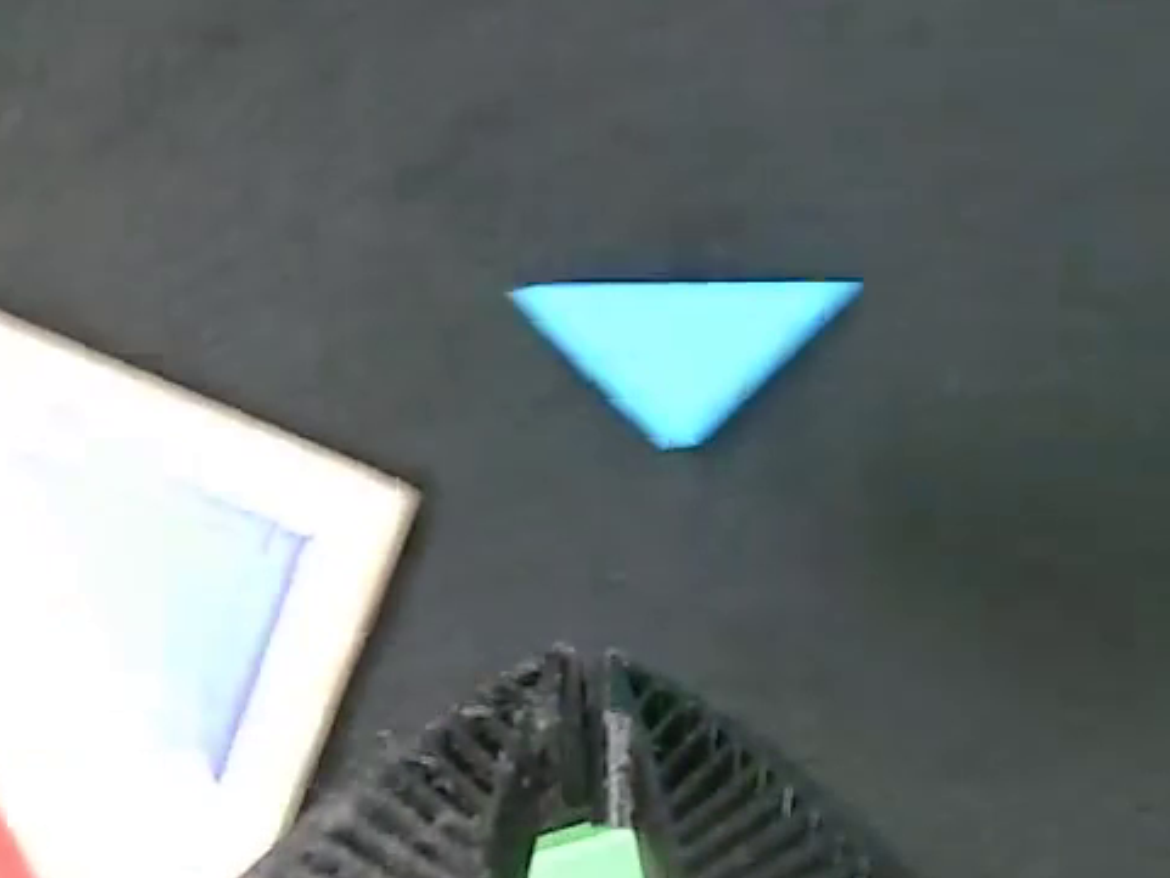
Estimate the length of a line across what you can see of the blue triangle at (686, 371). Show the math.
Real size ~ 2.4 cm
Endpoints: (685, 284), (687, 447)
Size in the image = sqrt((687 - 685)**2 + (447 - 284)**2) = 163 px
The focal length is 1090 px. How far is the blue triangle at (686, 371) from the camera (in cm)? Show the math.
Distance = focal length * real size / size in the image = 1090 * 2.4 / 163 = 16.0 cm
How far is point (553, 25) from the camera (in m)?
0.157
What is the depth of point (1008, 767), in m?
0.185
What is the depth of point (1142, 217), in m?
0.166
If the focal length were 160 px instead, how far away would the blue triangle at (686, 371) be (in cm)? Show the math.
Distance = focal length * real size / size in the image = 160 * 2.4 / 163 = 2.4 cm
